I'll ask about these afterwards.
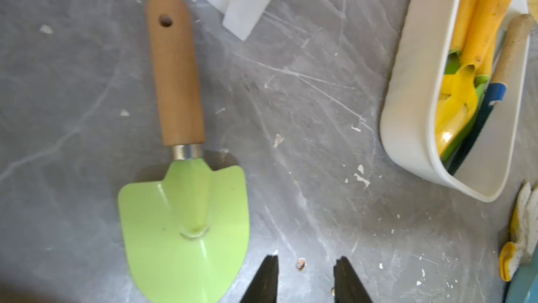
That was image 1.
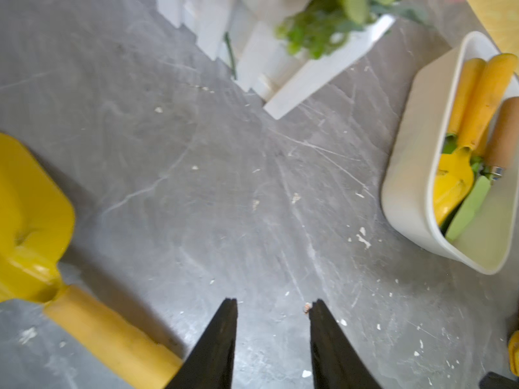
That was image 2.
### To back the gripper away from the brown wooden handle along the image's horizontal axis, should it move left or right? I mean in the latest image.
left

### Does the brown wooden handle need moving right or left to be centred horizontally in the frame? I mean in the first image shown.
right

